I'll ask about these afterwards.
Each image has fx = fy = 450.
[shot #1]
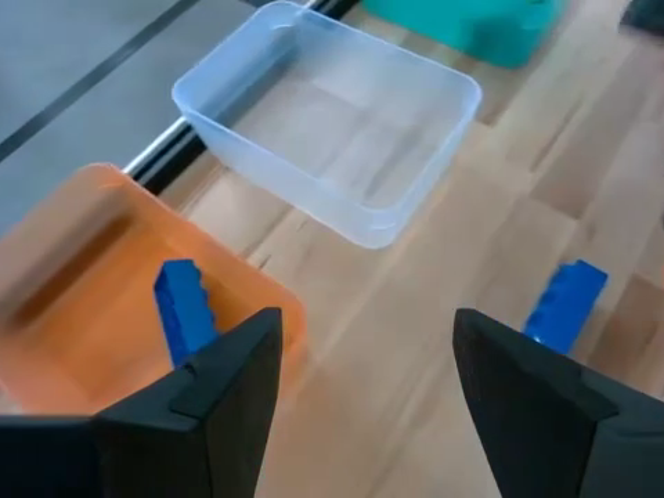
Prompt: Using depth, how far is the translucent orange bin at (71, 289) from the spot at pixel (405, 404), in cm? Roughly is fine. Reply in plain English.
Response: Taking depth into account, the translucent orange bin at (71, 289) and the spot at pixel (405, 404) are 25 centimeters apart.

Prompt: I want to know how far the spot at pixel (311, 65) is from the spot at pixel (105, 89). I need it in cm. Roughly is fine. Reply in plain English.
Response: The estimated distance from the spot at pixel (105, 89) to the spot at pixel (311, 65) is 156 centimeters.

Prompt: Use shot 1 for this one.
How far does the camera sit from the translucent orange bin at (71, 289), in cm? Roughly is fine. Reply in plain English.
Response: The translucent orange bin at (71, 289) lies at roughly 32 centimeters from the camera.

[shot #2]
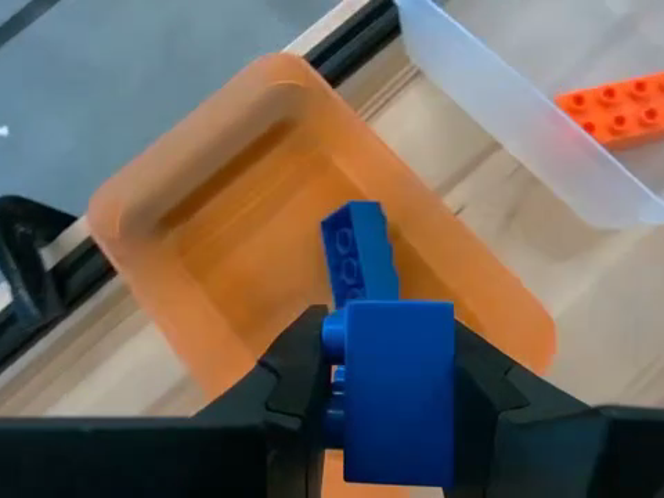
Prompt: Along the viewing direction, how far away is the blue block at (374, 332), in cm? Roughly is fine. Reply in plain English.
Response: The distance between the camera and the blue block at (374, 332) comes out to 8 centimeters.

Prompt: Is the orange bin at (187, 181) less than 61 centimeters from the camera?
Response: yes

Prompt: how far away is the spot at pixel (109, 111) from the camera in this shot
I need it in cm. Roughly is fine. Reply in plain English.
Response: The camera is separated from the spot at pixel (109, 111) by 119 centimeters.

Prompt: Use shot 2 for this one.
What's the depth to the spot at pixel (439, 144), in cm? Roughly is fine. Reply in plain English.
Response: The z-distance from the camera to the spot at pixel (439, 144) is 26 centimeters.

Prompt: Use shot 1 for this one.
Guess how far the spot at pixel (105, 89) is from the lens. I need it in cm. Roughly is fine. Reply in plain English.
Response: The picture puts the spot at pixel (105, 89) at a depth of 165 centimeters.

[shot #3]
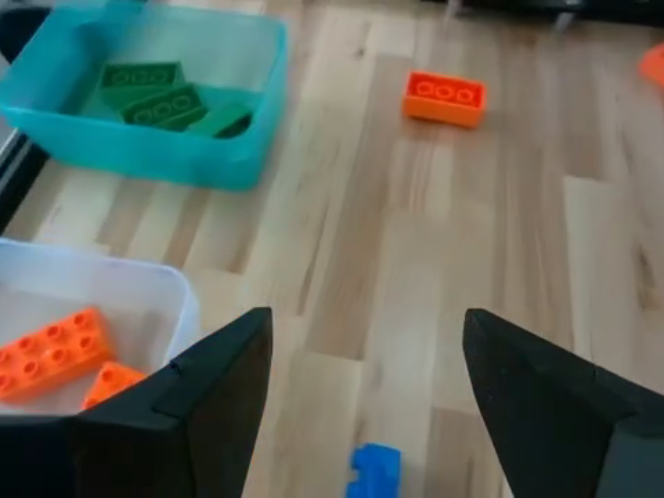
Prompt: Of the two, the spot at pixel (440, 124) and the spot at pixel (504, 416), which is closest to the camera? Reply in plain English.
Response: Of the spot at pixel (440, 124) and the spot at pixel (504, 416), nearest the camera position is the spot at pixel (504, 416).

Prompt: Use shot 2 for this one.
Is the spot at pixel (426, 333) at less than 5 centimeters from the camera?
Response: no

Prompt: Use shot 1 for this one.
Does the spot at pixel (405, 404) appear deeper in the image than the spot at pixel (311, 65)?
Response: no

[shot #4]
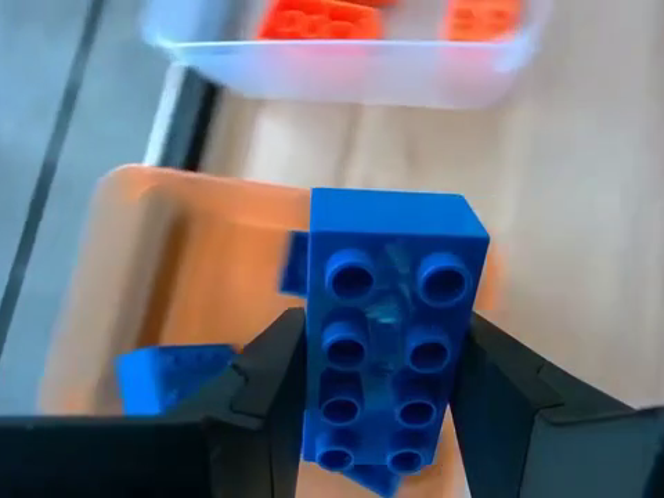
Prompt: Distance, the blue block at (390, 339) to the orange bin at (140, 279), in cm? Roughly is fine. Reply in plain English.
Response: The 3D distance between the blue block at (390, 339) and the orange bin at (140, 279) comes to 20 centimeters.

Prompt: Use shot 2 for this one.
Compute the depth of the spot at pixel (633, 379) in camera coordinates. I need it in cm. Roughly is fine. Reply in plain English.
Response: The camera sees the spot at pixel (633, 379) at a depth of 23 centimeters.

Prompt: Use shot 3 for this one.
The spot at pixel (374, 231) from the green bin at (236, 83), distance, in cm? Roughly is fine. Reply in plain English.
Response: The direct distance between the spot at pixel (374, 231) and the green bin at (236, 83) works out to 19 centimeters.

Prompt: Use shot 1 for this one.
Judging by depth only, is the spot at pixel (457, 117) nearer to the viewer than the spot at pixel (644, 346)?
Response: no

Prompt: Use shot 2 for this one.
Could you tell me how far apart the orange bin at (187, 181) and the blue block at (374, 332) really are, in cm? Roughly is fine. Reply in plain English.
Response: Taking depth into account, the orange bin at (187, 181) and the blue block at (374, 332) are 20 centimeters apart.

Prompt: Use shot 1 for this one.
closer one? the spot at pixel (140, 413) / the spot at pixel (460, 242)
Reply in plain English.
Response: Comparing how far the spot at pixel (140, 413) and the spot at pixel (460, 242) are from the camera, the nearer is the spot at pixel (140, 413).

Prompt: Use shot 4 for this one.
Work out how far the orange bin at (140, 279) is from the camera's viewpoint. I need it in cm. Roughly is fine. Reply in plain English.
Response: The camera sees the orange bin at (140, 279) at a depth of 25 centimeters.

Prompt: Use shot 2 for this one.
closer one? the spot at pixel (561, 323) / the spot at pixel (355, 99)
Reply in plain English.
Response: Between the spot at pixel (561, 323) and the spot at pixel (355, 99), the one more in the foreground is the spot at pixel (561, 323).

